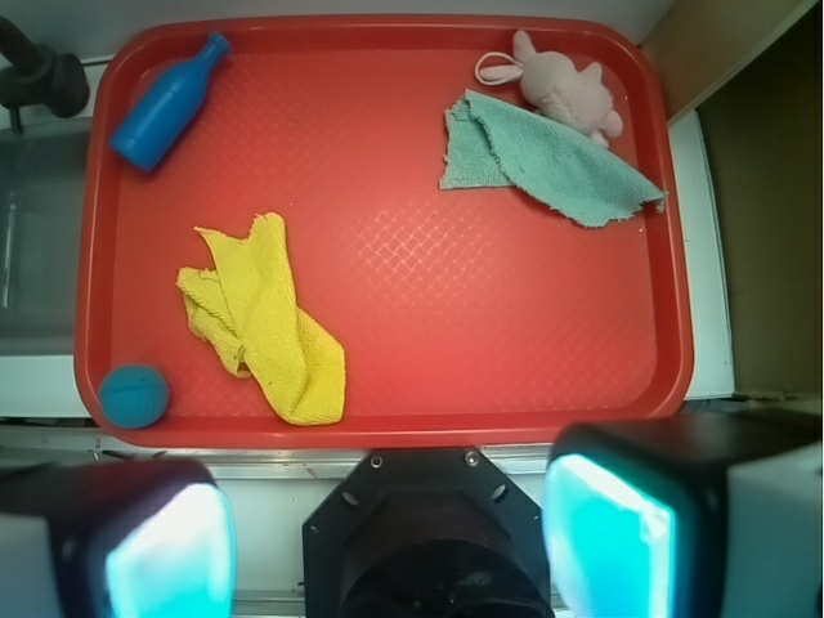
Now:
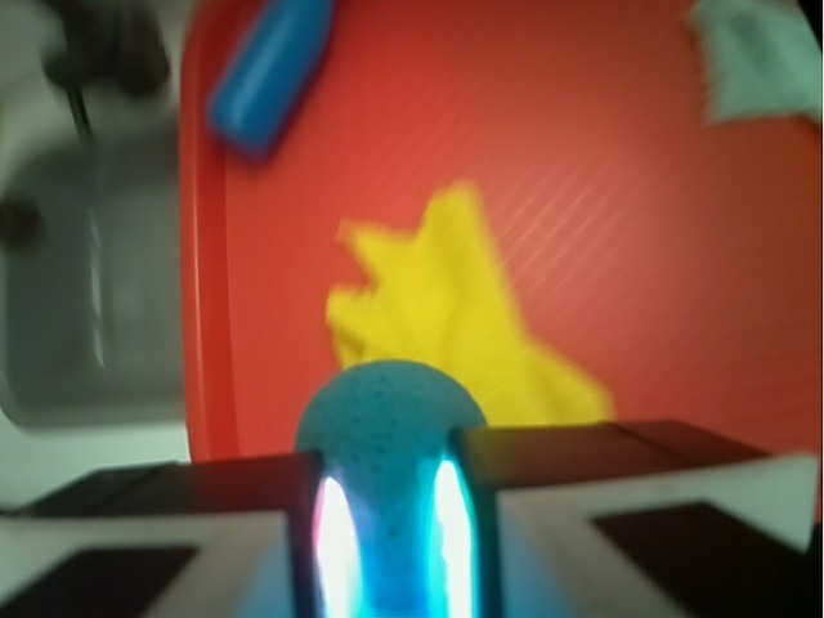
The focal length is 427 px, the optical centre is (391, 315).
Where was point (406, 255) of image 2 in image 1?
[235, 251]
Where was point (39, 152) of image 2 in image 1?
out of view
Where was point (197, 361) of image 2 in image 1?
[83, 307]
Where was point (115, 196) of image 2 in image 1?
[34, 181]
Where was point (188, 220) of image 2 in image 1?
[88, 209]
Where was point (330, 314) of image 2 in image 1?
[178, 284]
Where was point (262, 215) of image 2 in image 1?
[142, 211]
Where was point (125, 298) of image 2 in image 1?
[34, 258]
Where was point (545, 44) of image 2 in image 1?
[347, 124]
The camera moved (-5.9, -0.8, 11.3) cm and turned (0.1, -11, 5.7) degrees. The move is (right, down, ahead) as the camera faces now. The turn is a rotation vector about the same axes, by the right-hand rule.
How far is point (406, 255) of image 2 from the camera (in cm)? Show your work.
Match in image 1: (235, 251)
Lens distortion: small
Without the rotation = (235, 251) rotated by (-0.1, 11, -5.7) degrees = (318, 266)
Disparity in x = 318 - 406 = -88 px
Pixels from centre = 318 - 391 = -73 px
Depth = (focal length × move right - pixels from centre × move ahead) / disparity = (427 × (-5.9) - (-73) × 11.3) / (-88) = (-2519.3 - (-824.9)) / (-88) = -1694.4 / (-88) = 19.3 cm
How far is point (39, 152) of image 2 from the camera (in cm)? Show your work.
Match in image 1: out of view, so can't triangulate
Depth by eye ≈ 25.8 cm
